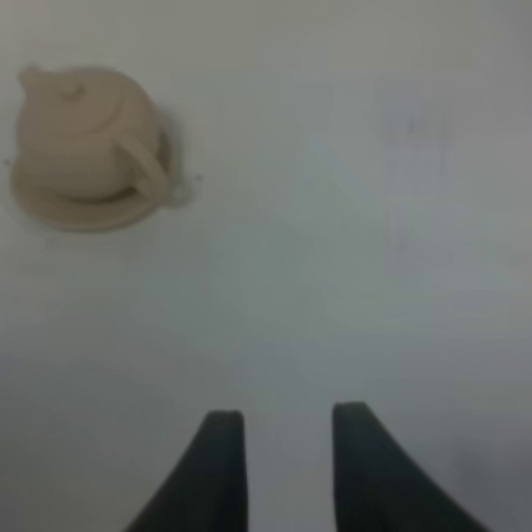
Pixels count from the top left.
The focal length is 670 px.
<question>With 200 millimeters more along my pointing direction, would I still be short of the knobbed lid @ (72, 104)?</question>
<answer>Yes</answer>
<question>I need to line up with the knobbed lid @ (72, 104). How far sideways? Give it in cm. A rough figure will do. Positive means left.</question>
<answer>10</answer>
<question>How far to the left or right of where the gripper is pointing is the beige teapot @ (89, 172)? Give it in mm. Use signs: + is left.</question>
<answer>97</answer>
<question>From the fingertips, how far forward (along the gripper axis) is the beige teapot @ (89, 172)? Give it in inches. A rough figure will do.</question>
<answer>12</answer>
